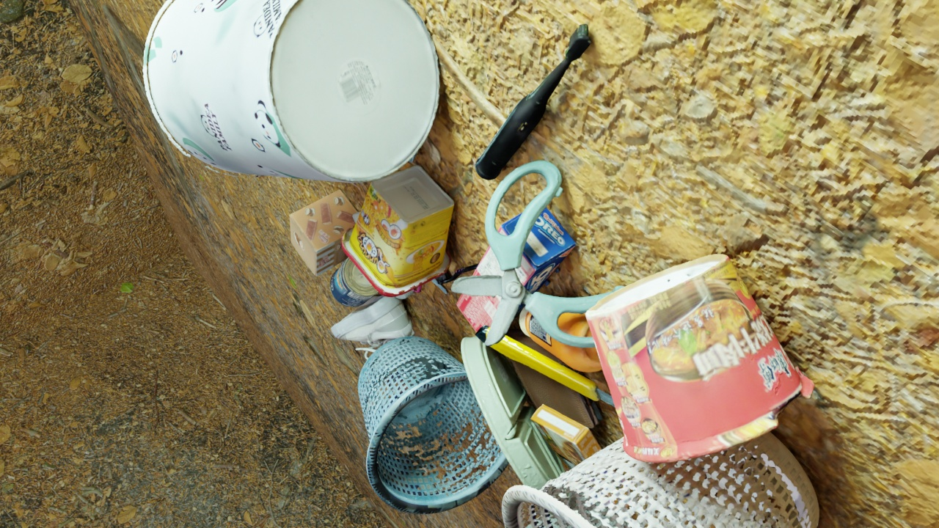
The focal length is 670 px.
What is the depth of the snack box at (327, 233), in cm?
107.9
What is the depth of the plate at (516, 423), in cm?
79.6
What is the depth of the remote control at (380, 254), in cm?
103.0
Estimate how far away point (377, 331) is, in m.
1.13
